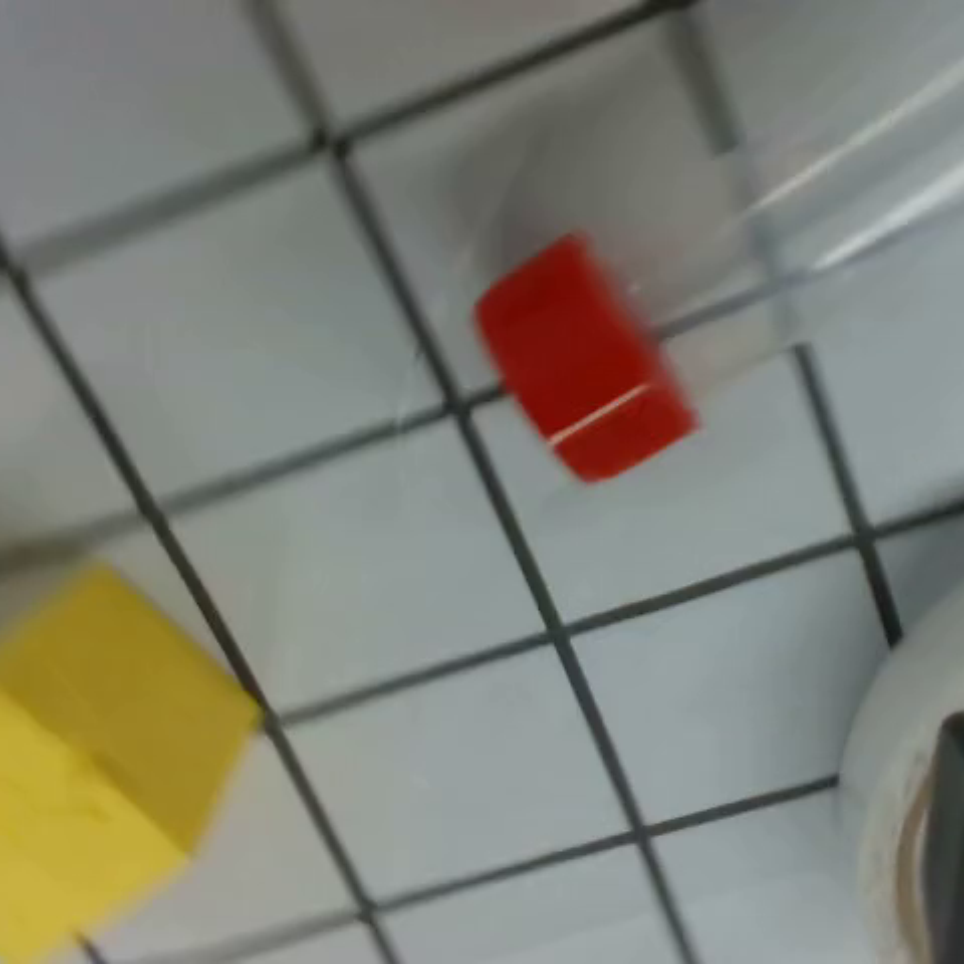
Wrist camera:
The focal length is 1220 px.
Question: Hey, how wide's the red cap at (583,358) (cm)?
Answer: 1.9

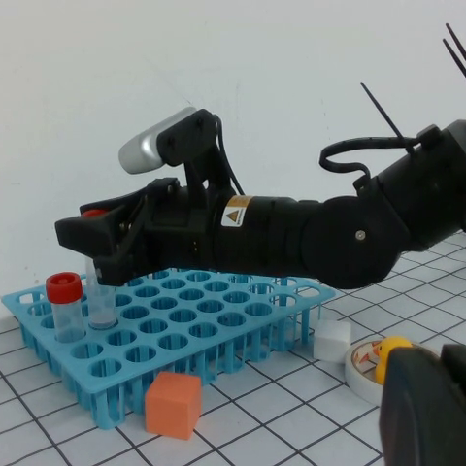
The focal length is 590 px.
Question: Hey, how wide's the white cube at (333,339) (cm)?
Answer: 3.6

